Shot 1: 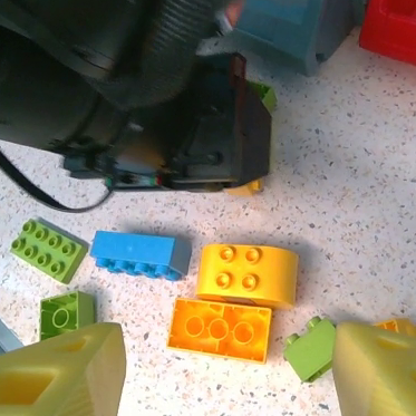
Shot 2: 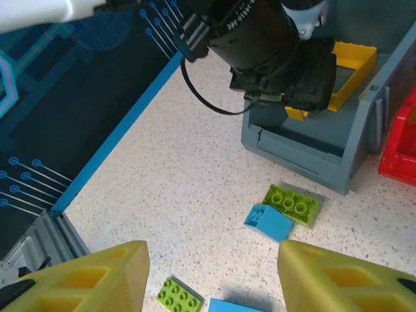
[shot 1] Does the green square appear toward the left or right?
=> Left.
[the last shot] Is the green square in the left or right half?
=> Right.
